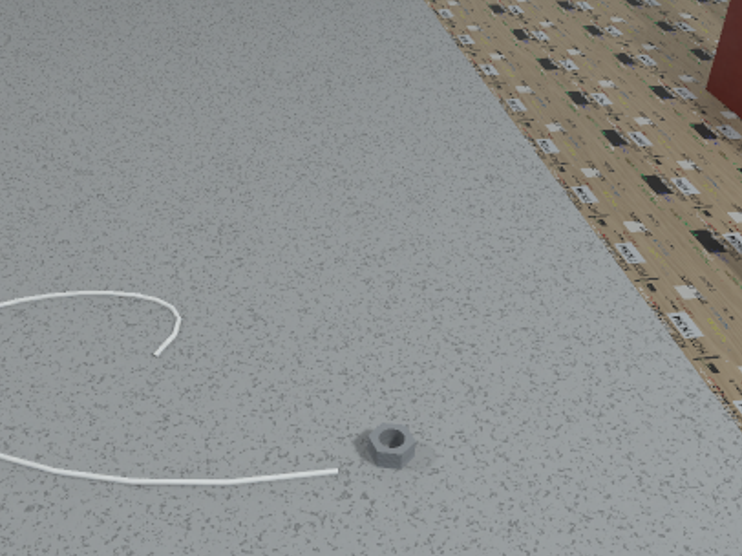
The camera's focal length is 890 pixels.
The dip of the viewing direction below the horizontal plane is 35°.
